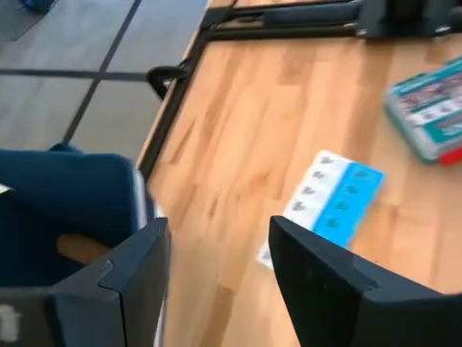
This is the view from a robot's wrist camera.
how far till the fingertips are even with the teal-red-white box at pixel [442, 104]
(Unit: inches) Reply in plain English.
12.4 inches more.
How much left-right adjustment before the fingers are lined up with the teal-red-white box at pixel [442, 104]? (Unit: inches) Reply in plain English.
I'd say 12.4 inches to the right.
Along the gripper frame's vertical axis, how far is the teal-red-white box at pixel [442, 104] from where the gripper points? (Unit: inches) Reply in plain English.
0.2 inches up relative to the gripper axis.
